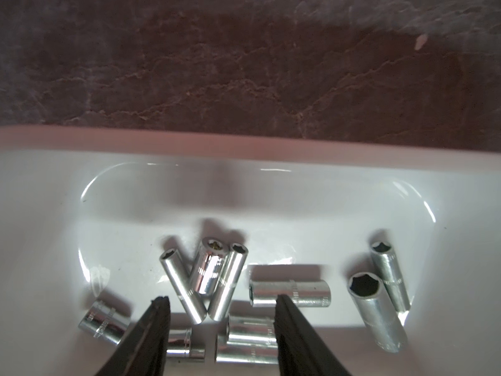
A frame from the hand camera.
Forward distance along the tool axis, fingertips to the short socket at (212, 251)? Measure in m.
0.030

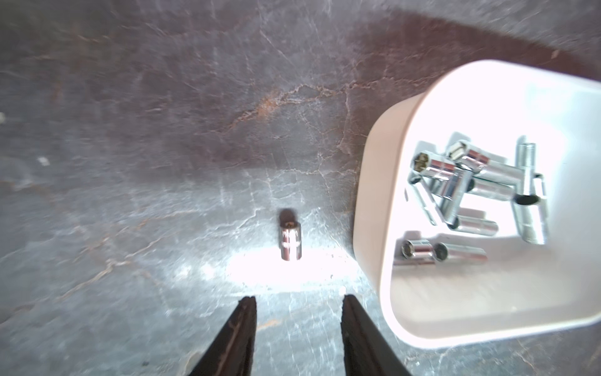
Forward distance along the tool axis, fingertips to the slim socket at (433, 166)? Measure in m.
0.100

